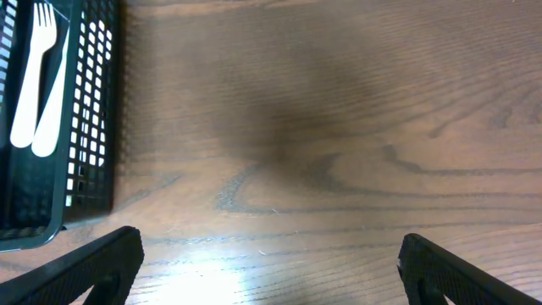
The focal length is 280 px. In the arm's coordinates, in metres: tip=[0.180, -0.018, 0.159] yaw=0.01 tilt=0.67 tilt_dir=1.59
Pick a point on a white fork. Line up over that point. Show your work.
White fork: pixel (44, 28)
Spot straight below the gripper: (270, 231)
Error right in the image ~ -0.255 m
Error up in the image ~ 0.216 m
Image right, in the arm's axes = (cos(yaw), sin(yaw)) = (cos(0.01), sin(0.01)) = (1.000, 0.010)
Image up, in the arm's axes = (-sin(yaw), cos(yaw)) = (-0.010, 1.000)
Move = error right * image right + error up * image up = -0.255 * (1.000, 0.010) + 0.216 * (-0.010, 1.000) = (-0.257, 0.213) m
Target = tip + move = (0.180, -0.018) + (-0.257, 0.213) = (-0.077, 0.195) m
Length of the move = sqrt((-0.257)**2 + 0.213**2) = 0.334 m
Lined up already (within 0.02 m)? 0.334 >= 0.02, so no
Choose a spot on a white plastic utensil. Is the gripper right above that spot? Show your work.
White plastic utensil: pixel (46, 136)
Spot straight below the gripper: (270, 231)
Error right in the image ~ -0.231 m
Error up in the image ~ 0.090 m
Image right, in the arm's axes = (cos(yaw), sin(yaw)) = (cos(0.01), sin(0.01)) = (1.000, 0.010)
Image up, in the arm's axes = (-sin(yaw), cos(yaw)) = (-0.010, 1.000)
Move = error right * image right + error up * image up = -0.231 * (1.000, 0.010) + 0.090 * (-0.010, 1.000) = (-0.232, 0.088) m
Target = tip + move = (0.180, -0.018) + (-0.232, 0.088) = (-0.052, 0.070) m
Length of the move = sqrt((-0.232)**2 + 0.088**2) = 0.248 m
Lined up (within 0.02 m)? 0.248 >= 0.02, so no
